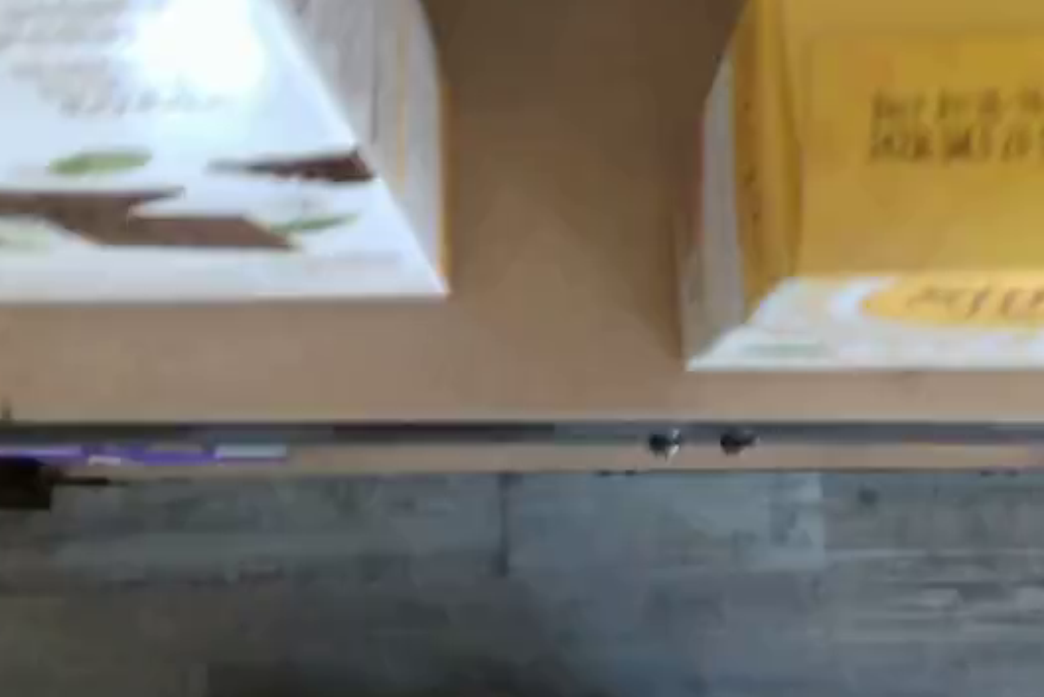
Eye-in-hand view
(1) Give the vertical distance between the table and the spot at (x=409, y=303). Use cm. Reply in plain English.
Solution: The spot at (x=409, y=303) is 0.0 cm above the table.
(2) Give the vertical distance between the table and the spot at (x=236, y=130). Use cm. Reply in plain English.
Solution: Measured up from the table, the spot at (x=236, y=130) is at 14.0 cm.
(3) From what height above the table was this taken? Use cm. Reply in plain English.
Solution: The lens's height over the table is 28.7 cm.
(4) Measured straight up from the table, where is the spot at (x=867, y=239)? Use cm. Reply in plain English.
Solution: Relative to the table, the height of the spot at (x=867, y=239) is 13.5 cm.
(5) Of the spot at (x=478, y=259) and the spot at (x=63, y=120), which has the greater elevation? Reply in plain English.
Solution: The one that's higher is the spot at (x=63, y=120).
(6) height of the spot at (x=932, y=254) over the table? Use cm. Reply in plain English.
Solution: Relative to the table, the height of the spot at (x=932, y=254) is 13.4 cm.
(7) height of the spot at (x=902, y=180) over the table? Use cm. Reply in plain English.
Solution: Relative to the table, the height of the spot at (x=902, y=180) is 13.5 cm.
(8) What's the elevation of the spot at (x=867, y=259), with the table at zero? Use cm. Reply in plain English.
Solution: Relative to the table, the height of the spot at (x=867, y=259) is 13.4 cm.
